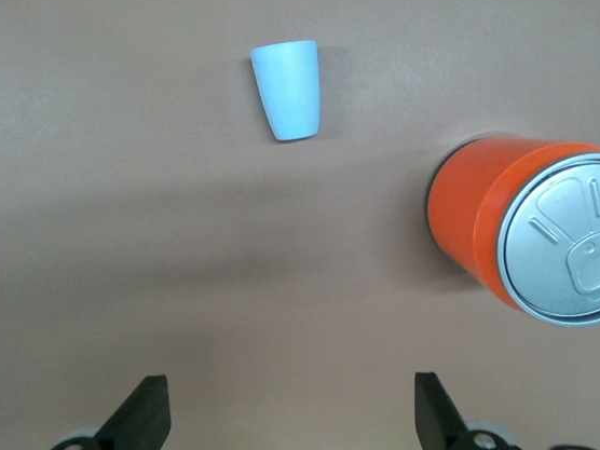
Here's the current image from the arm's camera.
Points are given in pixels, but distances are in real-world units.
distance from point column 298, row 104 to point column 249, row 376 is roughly 40.5cm
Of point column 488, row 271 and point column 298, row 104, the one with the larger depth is point column 298, row 104.
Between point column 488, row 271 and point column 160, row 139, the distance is 42.8cm.
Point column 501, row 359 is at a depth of 61.6cm.
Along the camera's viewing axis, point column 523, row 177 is 36.8cm out.
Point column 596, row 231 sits 36.4cm from the camera.
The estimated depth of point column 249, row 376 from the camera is 63.4cm.
